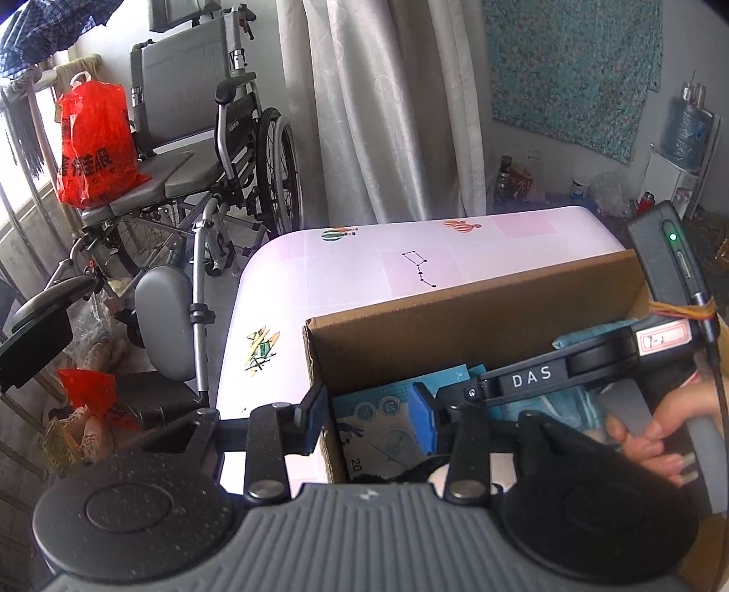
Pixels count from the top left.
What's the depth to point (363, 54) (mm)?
Estimated at 548 mm.
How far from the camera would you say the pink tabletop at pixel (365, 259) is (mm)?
It's roughly 458 mm from the lens.
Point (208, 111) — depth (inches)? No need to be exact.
Around 35 in.
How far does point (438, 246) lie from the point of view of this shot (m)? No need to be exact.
The depth is 0.47 m.
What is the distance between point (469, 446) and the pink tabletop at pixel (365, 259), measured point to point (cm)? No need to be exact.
Roughly 40 cm in a straight line.
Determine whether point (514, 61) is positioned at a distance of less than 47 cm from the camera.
no
